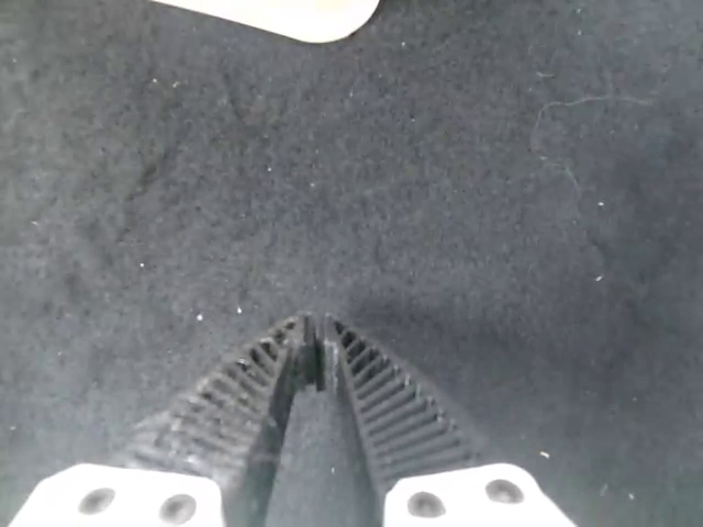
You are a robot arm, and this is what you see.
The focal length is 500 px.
1. Length of the straight line joining the spot at pixel (165, 238) and the spot at pixel (444, 156), in inches? Tell me briefly.
Estimated: 3.3 inches.
2. Length of the straight line joining the spot at pixel (311, 403) and the spot at pixel (257, 406), in inches? Tell me briefly.
Estimated: 1.5 inches.
3. Length of the straight line joining the spot at pixel (123, 76) and the spot at pixel (307, 184), in inches? Tell me briefly.
Estimated: 2.5 inches.
4. Quick one: depth of the spot at pixel (257, 406), in inches? Tell me briefly.
The depth is 3.8 inches.
5. From where this photo was taken, how far away is the spot at pixel (307, 184), in inches? Tell me briefly.
Estimated at 5.6 inches.
6. 9 inches — is the spot at pixel (311, 403) closer than that to the camera?
yep
